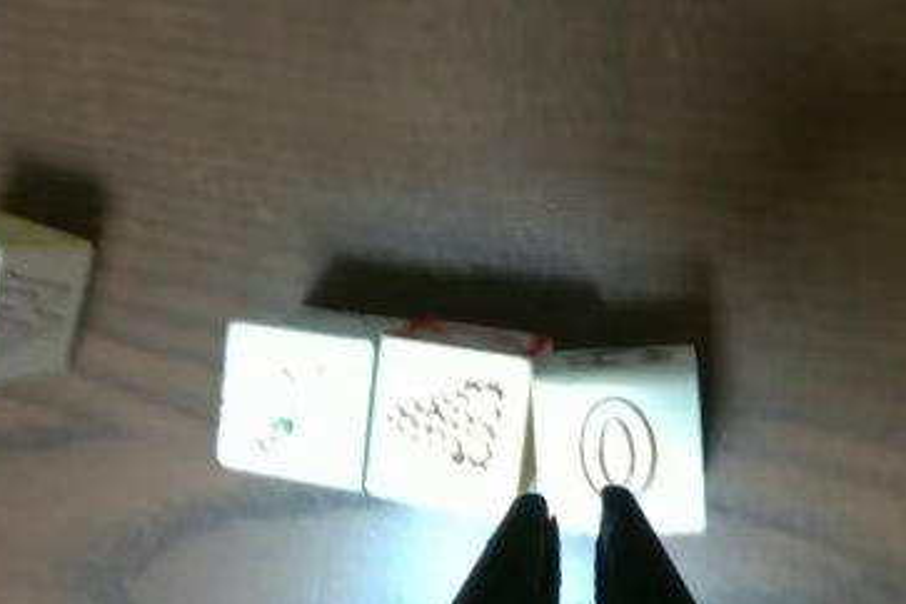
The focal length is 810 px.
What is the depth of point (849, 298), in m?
0.17
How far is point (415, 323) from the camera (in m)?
0.18
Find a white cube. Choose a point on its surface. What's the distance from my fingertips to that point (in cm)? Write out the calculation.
Where the fingertips would meet: pixel (557, 561), depth ≈ 9.5 cm
White cube: pixel (298, 368), depth ≈ 15.5 cm
Forward = object depth - fingertip depth = 15.5 - 9.5 = 6.0 cm
Right of the fingertips ≈ -5.0 cm
Down from the fingertips ≈ -1.5 cm
Straight-line distance = √(forward² + right² + down²) = √(6.0² + (-5.0)² + (-1.5)²) = 8.0 cm
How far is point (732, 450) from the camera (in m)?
0.17
